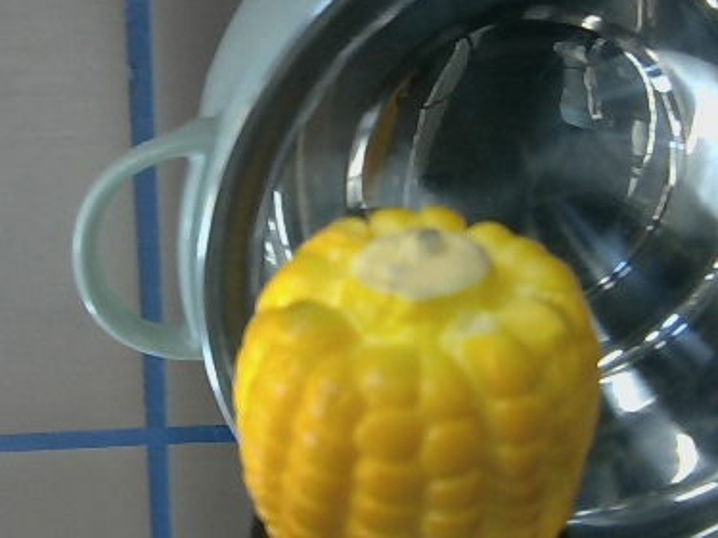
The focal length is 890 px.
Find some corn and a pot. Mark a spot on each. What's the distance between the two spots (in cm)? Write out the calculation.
Corn: at (418, 381), depth: about 10.6 cm
Pot: at (592, 27), depth: about 34.0 cm
Offset across the image: about 12.4 cm
Depth offset = 34.0 - 10.6 = 23.4 cm
Distance = sqrt(offset across the image^2 + depth offset^2) = sqrt(12.4^2 + 23.4^2) = 26.5 cm
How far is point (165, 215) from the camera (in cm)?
38.8
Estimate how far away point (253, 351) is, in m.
0.12
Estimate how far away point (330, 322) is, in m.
0.11
